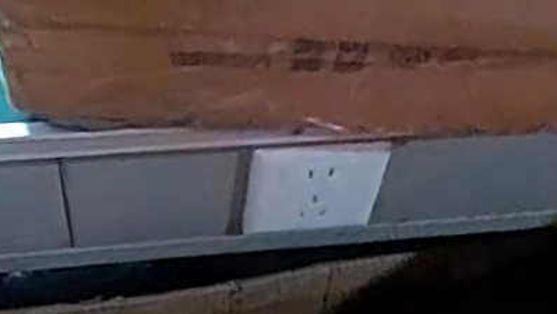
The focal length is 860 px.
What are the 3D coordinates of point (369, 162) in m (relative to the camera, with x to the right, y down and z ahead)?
(0.053, 0.003, 0.516)

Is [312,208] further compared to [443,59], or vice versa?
[312,208]

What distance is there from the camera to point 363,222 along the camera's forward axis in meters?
0.56

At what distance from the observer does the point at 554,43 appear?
1.289ft

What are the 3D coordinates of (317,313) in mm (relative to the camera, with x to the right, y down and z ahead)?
(30, 122, 683)

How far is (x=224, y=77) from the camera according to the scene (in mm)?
403

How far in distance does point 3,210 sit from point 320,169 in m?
0.19

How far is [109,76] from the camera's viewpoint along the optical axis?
0.40m

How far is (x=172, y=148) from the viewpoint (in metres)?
0.44

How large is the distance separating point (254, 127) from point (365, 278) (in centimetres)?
26.6

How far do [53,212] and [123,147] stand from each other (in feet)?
0.33

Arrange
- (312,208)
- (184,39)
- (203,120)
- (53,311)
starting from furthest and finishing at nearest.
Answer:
(53,311) > (312,208) > (203,120) > (184,39)

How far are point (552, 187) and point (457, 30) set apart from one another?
0.22m

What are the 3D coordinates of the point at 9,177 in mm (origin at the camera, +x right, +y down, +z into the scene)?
(-150, 12, 474)

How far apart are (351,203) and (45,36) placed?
0.24 m

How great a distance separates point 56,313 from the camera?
1.992 ft

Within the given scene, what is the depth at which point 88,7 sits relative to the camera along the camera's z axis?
363mm

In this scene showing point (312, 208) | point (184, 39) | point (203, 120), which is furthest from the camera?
point (312, 208)

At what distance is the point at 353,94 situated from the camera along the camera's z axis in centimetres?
41.9

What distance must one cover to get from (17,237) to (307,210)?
179 mm

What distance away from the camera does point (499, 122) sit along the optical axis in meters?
0.45

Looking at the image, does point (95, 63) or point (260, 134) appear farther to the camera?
point (260, 134)
